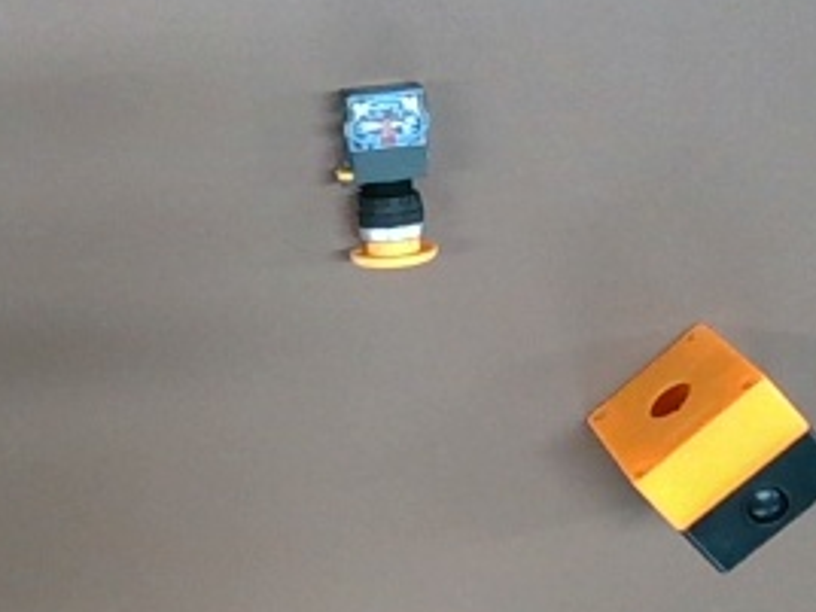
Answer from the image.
[request] Check whether the width of the block at [717, 446] is under 200 millimetres.
Options: No | Yes
[reply] Yes
[request] What's the depth of the block at [717, 446] in this frame?
Options: 750 millimetres | 497 millimetres
[reply] 497 millimetres
